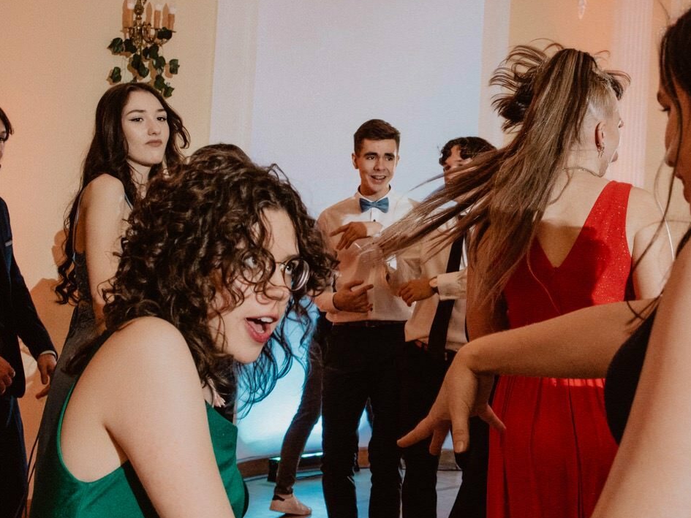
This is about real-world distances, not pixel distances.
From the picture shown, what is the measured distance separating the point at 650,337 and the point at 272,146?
5.53 metres

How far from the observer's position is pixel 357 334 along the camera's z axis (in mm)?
3874

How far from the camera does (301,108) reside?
6470 mm

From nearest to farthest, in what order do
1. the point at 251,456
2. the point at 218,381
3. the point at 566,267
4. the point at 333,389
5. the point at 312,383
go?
1. the point at 218,381
2. the point at 566,267
3. the point at 333,389
4. the point at 312,383
5. the point at 251,456

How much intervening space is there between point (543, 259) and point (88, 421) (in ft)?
3.99

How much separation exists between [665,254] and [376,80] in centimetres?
482

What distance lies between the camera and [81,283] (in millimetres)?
2982

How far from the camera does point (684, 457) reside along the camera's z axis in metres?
0.80

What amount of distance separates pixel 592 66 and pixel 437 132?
201 inches

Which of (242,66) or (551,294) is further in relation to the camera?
(242,66)

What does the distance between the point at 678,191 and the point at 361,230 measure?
3.41 meters

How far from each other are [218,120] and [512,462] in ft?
10.7

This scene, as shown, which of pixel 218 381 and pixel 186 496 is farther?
pixel 218 381

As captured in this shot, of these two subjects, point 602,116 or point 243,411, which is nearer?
point 243,411

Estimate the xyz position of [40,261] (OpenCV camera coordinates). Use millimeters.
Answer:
(-1292, 11, 4634)

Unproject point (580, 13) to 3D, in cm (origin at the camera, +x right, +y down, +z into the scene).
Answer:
(157, -165, 684)

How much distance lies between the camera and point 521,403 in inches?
85.0

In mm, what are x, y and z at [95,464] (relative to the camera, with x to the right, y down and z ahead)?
(-292, 243, 1267)

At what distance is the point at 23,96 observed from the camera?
14.8 feet

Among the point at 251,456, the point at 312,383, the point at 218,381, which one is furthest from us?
the point at 251,456

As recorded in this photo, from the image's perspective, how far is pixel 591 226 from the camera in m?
2.18

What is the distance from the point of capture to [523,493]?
2117 mm

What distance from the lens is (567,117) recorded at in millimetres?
2241
